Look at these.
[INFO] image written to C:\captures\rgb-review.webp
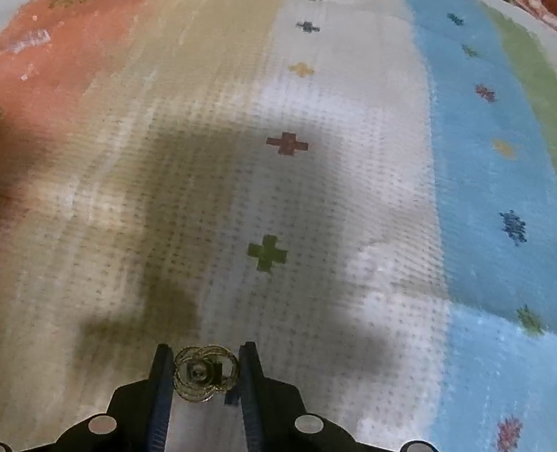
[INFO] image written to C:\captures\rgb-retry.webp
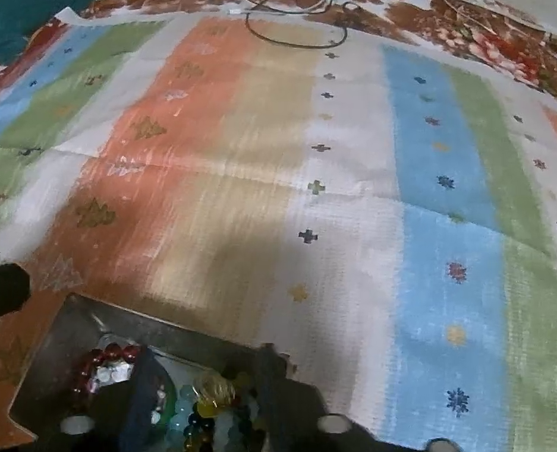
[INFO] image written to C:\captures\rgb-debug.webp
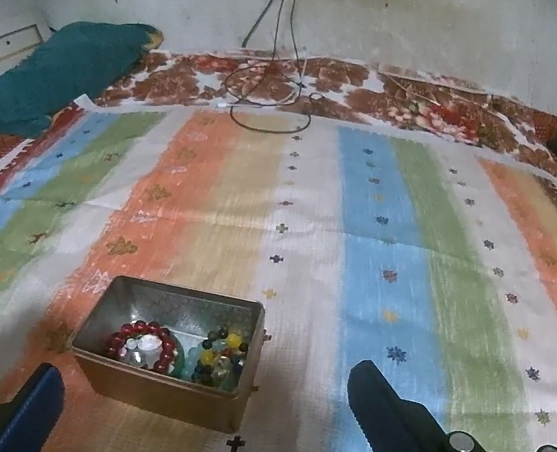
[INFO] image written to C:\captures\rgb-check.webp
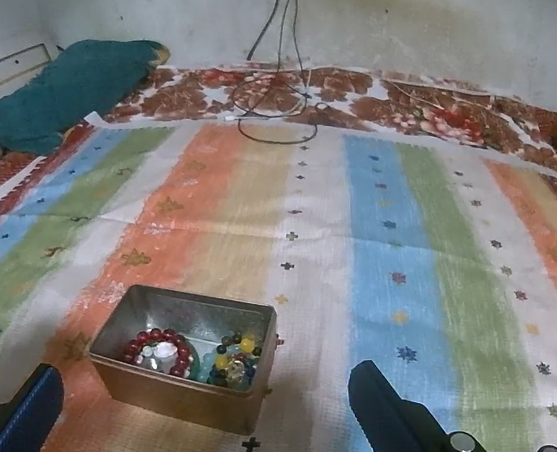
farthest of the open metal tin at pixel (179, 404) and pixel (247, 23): Pixel (247, 23)
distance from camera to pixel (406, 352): 34 cm
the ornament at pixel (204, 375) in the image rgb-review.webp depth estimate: 11 cm
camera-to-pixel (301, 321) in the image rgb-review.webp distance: 14 cm
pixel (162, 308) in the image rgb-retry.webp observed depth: 26 cm
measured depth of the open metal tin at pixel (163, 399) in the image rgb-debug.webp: 25 cm
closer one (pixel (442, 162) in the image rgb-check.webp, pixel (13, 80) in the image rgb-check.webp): Pixel (442, 162) in the image rgb-check.webp
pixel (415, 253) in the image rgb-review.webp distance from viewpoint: 16 cm
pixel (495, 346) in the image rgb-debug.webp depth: 35 cm
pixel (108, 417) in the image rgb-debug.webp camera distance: 25 cm
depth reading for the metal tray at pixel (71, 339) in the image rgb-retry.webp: 20 cm
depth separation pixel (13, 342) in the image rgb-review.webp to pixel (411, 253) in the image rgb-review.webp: 4 cm
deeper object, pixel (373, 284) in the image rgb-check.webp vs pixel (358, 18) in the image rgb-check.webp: Pixel (358, 18) in the image rgb-check.webp
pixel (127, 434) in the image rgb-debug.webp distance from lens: 24 cm
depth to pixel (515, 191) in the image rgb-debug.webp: 66 cm
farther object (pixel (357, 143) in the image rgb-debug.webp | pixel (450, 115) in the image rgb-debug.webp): Pixel (450, 115) in the image rgb-debug.webp
